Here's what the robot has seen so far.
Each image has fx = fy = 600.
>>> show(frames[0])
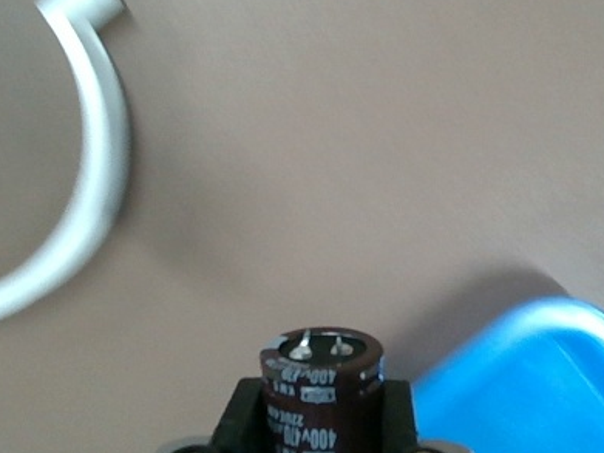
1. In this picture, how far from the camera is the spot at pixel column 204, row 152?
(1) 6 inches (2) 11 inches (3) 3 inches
(2) 11 inches
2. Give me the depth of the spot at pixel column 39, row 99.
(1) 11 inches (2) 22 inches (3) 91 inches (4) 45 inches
(1) 11 inches
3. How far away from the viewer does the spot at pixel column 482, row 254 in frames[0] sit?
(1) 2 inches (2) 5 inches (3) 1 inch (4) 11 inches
(4) 11 inches
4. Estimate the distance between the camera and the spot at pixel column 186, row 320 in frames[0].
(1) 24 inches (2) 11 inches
(2) 11 inches
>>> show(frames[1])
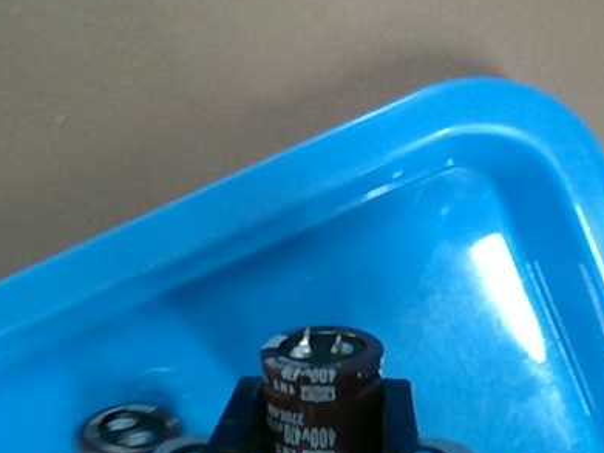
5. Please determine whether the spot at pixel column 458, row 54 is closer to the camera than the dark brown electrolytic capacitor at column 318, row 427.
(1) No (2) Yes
(1) No
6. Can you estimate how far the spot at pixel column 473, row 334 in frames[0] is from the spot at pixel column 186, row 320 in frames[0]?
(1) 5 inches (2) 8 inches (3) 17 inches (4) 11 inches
(1) 5 inches
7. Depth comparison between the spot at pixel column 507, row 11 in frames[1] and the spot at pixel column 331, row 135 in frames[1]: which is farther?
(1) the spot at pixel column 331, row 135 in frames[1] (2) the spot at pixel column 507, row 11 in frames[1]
(2) the spot at pixel column 507, row 11 in frames[1]
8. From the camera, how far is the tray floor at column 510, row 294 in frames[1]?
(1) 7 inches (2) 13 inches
(1) 7 inches
